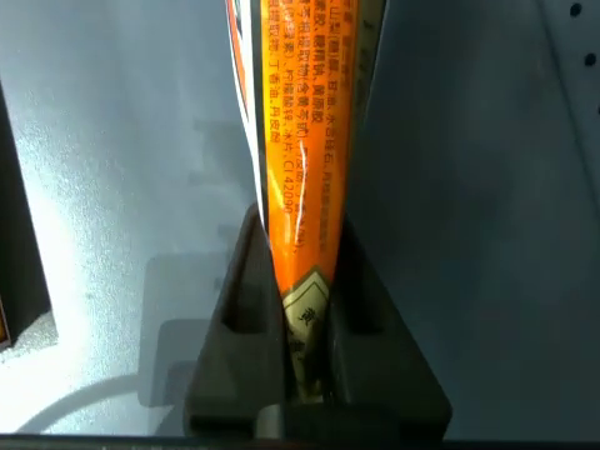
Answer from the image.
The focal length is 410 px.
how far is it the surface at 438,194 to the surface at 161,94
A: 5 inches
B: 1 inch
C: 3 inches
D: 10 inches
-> A
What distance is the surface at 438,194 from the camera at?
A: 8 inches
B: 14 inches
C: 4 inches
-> A
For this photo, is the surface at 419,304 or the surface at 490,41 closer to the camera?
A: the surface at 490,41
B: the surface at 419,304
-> B
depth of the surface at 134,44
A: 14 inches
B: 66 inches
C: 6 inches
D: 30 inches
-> C
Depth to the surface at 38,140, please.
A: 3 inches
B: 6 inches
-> B
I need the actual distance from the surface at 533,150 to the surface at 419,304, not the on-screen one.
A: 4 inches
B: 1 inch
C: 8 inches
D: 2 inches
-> A
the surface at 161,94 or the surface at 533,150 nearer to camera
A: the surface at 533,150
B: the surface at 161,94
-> B
